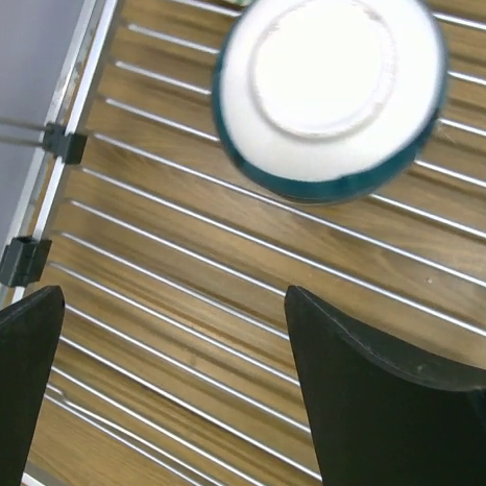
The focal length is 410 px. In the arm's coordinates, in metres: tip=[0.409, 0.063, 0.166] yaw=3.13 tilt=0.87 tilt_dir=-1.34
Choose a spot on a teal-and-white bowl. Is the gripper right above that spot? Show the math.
Teal-and-white bowl: at (330, 77)
Going straight down, the gripper lands at: (237, 262)
Gap right in the image ≈ 0.056 m
Gap up in the image ≈ 0.087 m
Image right, in the arm's axes = (cos(yaw), sin(yaw)) = (cos(3.13), sin(3.13)) = (-1.000, 0.012)
Image up, in the arm's axes = (-sin(yaw), cos(yaw)) = (-0.012, -1.000)
Move = gap right * image right + gap up * image up = 0.056 * (-1.000, 0.012) + 0.087 * (-0.012, -1.000) = (-0.057, -0.086) m
Goal = tip + move = (0.409, 0.063) + (-0.057, -0.086) = (0.352, -0.023) m
Length of the move = sqrt((-0.057)^2 + (-0.086)^2) = 0.103 m
Lined up (within 0.02 m)? 0.103 >= 0.02, so no
